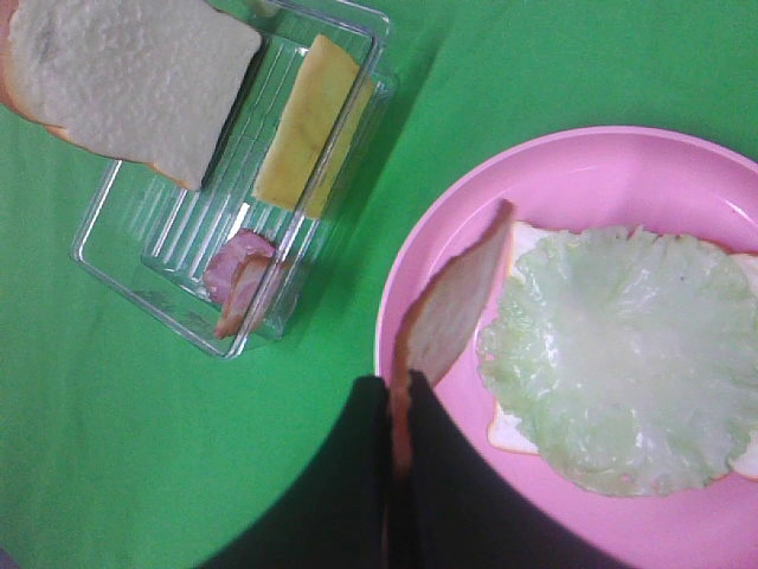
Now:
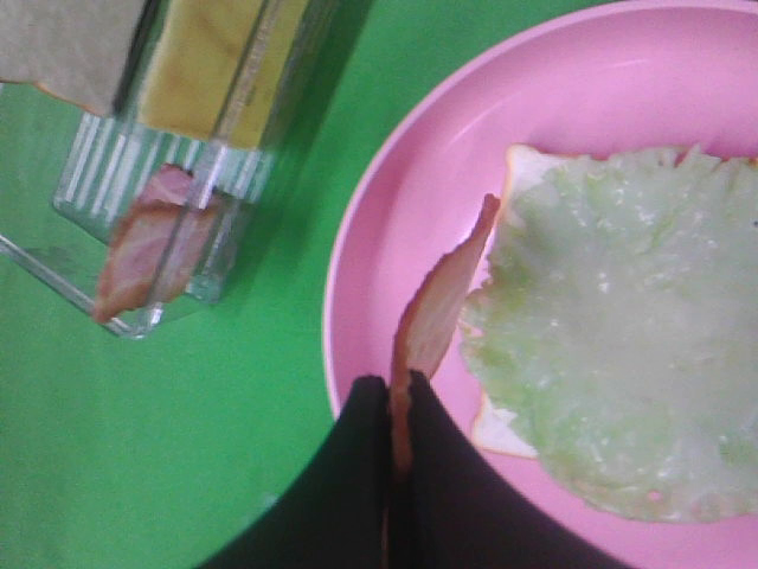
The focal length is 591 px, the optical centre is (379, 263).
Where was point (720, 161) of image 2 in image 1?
[657, 236]
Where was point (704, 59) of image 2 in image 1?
[647, 167]
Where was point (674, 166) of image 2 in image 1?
[627, 239]
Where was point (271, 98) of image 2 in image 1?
[333, 183]
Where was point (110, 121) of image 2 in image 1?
[197, 194]
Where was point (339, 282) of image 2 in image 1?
[385, 318]
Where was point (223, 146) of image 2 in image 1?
[302, 215]
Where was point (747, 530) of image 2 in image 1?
[693, 509]
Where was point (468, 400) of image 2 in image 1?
[485, 408]
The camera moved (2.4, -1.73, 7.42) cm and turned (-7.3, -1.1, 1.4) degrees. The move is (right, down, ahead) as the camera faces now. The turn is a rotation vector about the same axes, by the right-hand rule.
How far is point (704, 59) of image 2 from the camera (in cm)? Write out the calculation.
In image 1: (647, 167)
Lens distortion: small
With the camera's turn undone = (647, 167) rotated by (7.3, 1.1, -1.4) degrees = (666, 79)
Parallax in x = 666 - 704 = -38 px
Pixels from centre = 666 - 379 = 287 px
Depth = (focal length * move right - pixels from centre * move ahead) / parallax = (591 * 2.4 - 287 * 7.42) / (-38) = (1418.4 - 2129.54) / (-38) = -711.14 / (-38) = 18.7 cm
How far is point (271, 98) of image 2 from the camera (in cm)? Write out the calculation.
In image 1: (333, 183)
Lens distortion: small
With the camera's turn undone = (333, 183) rotated by (7.3, 1.1, -1.4) degrees = (340, 106)
Parallax in x = 340 - 271 = 69 px
Pixels from centre = 340 - 379 = -39 px
Depth = (focal length * move right - pixels from centre * move ahead) / parallax = (591 * 2.4 - (-39) * 7.42) / 69 = (1418.4 - (-289.38)) / 69 = 1707.78 / 69 = 24.8 cm
